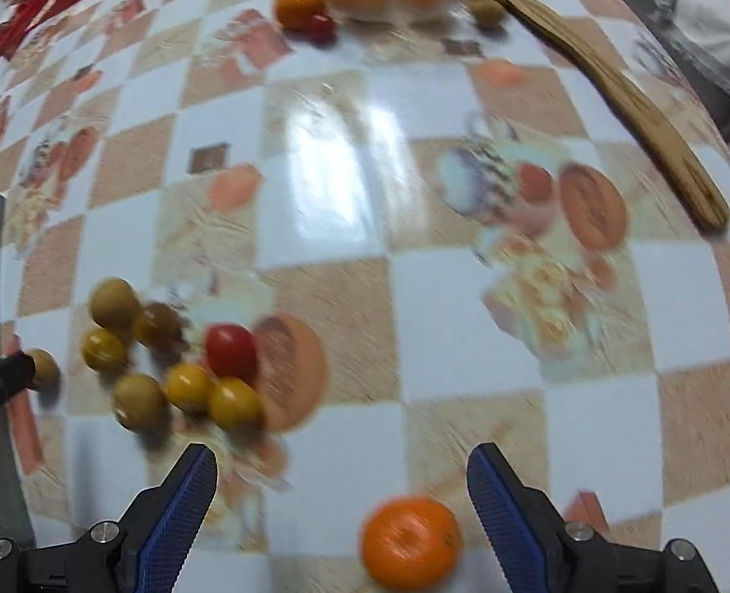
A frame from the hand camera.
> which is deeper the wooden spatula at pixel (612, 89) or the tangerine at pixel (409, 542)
The wooden spatula.
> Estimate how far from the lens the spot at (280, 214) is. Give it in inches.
7.7 inches.
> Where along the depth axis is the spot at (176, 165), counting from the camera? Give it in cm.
21.7 centimeters.
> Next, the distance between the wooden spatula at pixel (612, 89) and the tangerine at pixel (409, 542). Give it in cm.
26.8 centimeters.
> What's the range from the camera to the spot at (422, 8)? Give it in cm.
20.9 centimeters.
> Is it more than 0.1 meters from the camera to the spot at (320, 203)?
Yes.
